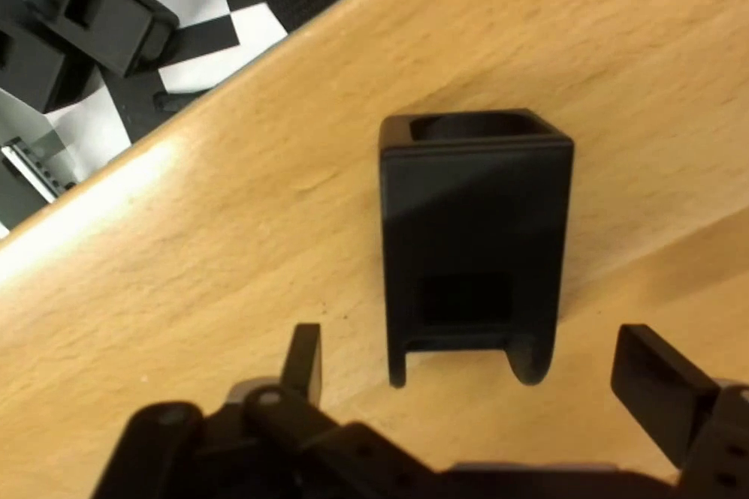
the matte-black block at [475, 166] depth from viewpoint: 12.8 cm
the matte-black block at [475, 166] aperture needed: 4.4 cm
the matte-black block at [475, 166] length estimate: 6.6 cm
